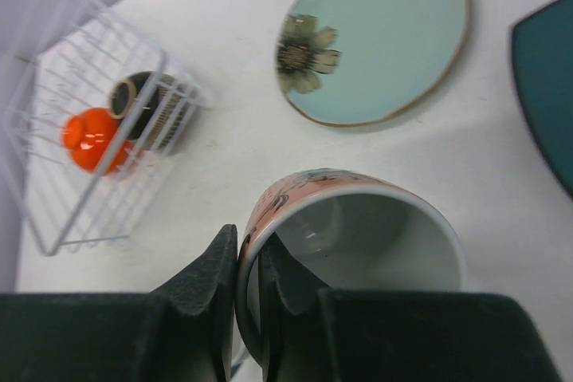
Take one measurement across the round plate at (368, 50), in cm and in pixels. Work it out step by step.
Physical span ~ 18.6 cm
Opposite edges: (276, 63), (452, 63)
Apparent span = 452 - 276 = 176 px
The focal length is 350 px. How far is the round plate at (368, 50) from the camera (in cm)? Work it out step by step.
Depth = focal length * physical span / apparent span = 350 * 18.6 / 176 = 37.0 cm
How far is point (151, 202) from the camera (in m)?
0.52
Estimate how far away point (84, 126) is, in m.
0.50
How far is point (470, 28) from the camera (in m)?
0.32
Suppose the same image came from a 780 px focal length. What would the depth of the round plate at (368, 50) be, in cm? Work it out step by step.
Depth = focal length * physical span / apparent span = 780 * 18.6 / 176 = 82.4 cm
